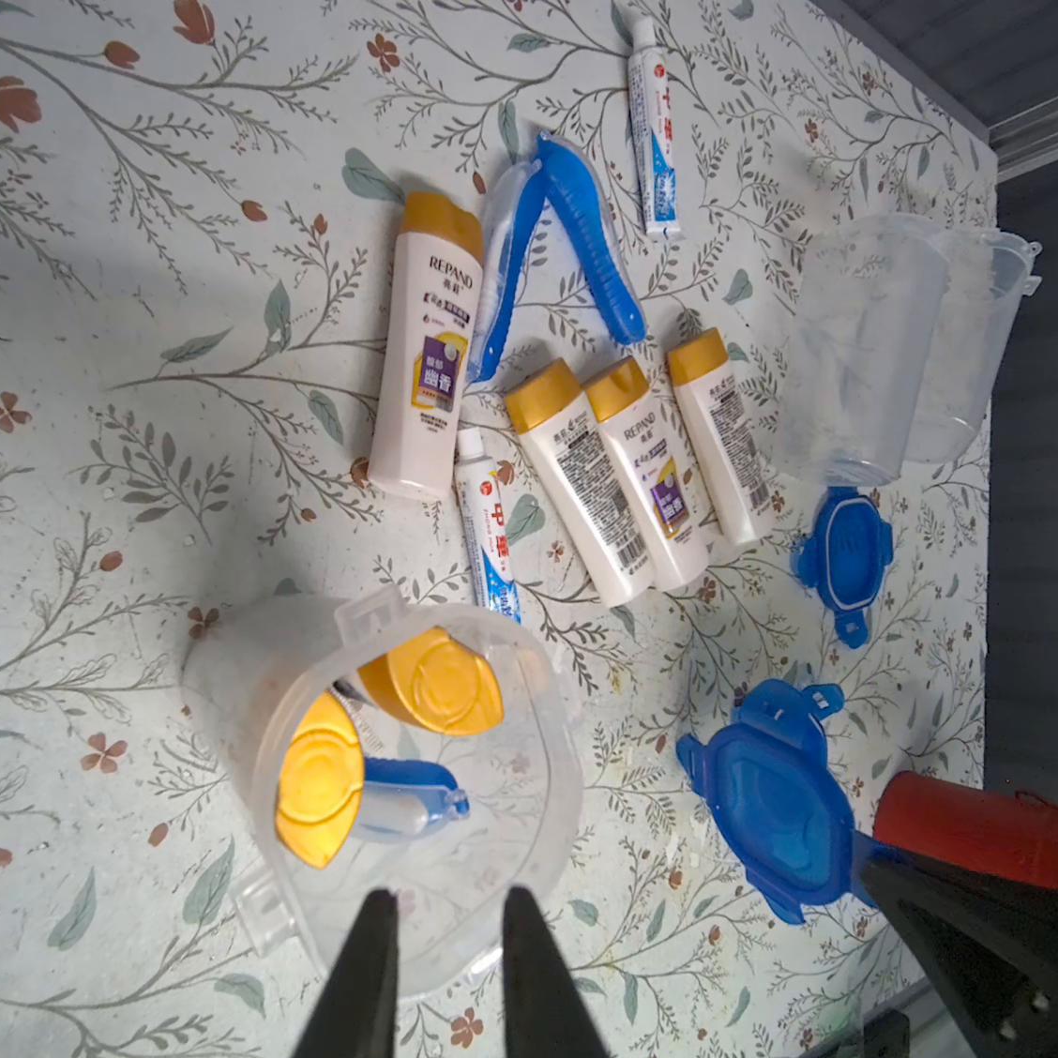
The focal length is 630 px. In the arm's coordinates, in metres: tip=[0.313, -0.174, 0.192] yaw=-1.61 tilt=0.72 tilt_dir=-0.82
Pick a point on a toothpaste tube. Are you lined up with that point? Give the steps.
Toothpaste tube: at (653, 134)
Spot straight below the gripper: (211, 715)
Offset right in the picture ≈ 0.226 m
Offset up in the picture ≈ 0.273 m
Picture right, in the arm's axes = (cos(yaw), sin(yaw)) = (cos(-1.61), sin(-1.61)) = (-0.039, -0.999)
Picture up, in the arm's axes = (-sin(yaw), cos(yaw)) = (0.999, -0.039)
Move = offset right × picture right + offset up × picture up = 0.226 × (-0.039, -0.999) + 0.273 × (0.999, -0.039) = (0.264, -0.236) m
Target = tip + move = (0.313, -0.174) + (0.264, -0.236) = (0.577, -0.410) m
Distance to move = √(0.264² + (-0.236)²) = 0.354 m
Lined up (within 0.02 m)? 0.354 ≥ 0.02, so no
